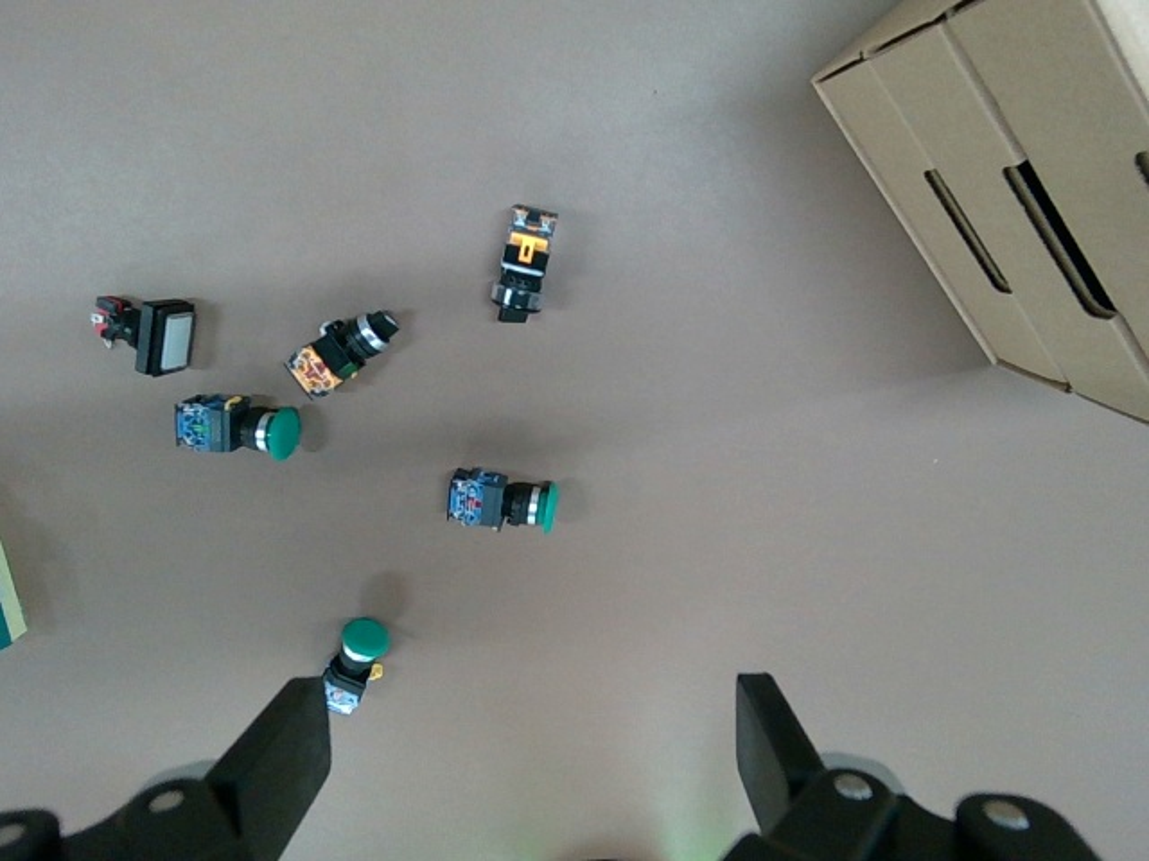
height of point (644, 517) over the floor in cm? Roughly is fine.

0

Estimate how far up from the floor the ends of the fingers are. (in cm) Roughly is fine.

35

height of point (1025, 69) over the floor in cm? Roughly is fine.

20

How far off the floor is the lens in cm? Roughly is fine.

49

